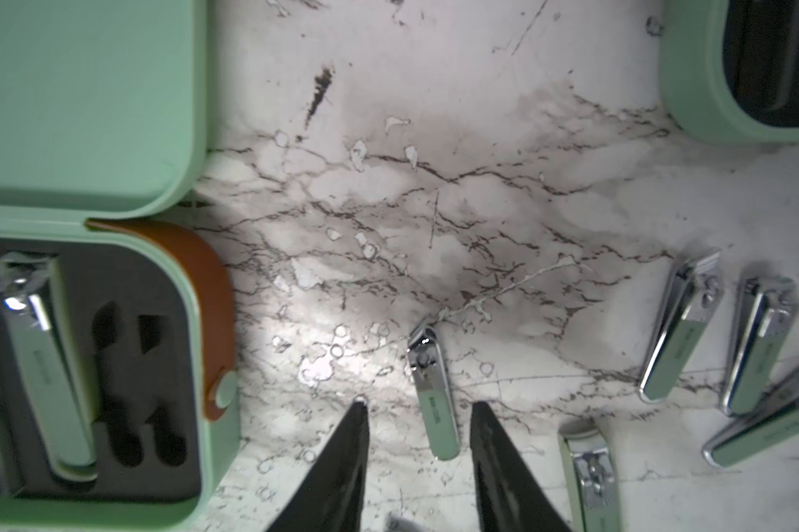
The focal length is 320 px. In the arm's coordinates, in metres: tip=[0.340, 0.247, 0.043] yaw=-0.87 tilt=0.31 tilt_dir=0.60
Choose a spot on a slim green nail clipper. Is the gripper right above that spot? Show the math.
Slim green nail clipper: pixel (56, 372)
Where the gripper would land: (421, 369)
Error right in the picture ≈ -0.125 m
Error up in the picture ≈ 0.005 m
Picture right, in the arm's axes = (cos(yaw), sin(yaw)) = (cos(-0.87), sin(-0.87)) = (0.645, -0.764)
Picture up, in the arm's axes = (-sin(yaw), cos(yaw)) = (0.764, 0.645)
Move = error right * picture right + error up * picture up = -0.125 * (0.645, -0.764) + 0.005 * (0.764, 0.645) = (-0.077, 0.099) m
New position = tip + move = (0.340, 0.247) + (-0.077, 0.099) = (0.263, 0.346) m
Distance to move = sqrt((-0.077)^2 + 0.099^2) = 0.125 m
Lined up (within 0.02 m)? 0.125 >= 0.02, so no
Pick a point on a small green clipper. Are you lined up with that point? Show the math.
Small green clipper: pixel (767, 301)
Where the gripper would land: (421, 369)
Error right in the picture ≈ 0.125 m
Error up in the picture ≈ 0.028 m
Picture right, in the arm's axes = (cos(yaw), sin(yaw)) = (cos(-0.87), sin(-0.87)) = (0.645, -0.764)
Picture up, in the arm's axes = (-sin(yaw), cos(yaw)) = (0.764, 0.645)
Move = error right * picture right + error up * picture up = 0.125 * (0.645, -0.764) + 0.028 * (0.764, 0.645) = (0.102, -0.077) m
New position = tip + move = (0.340, 0.247) + (0.102, -0.077) = (0.442, 0.170) m
Distance to move = sqrt(0.102^2 + (-0.077)^2) = 0.128 m
Lined up (within 0.02 m)? 0.128 >= 0.02, so no
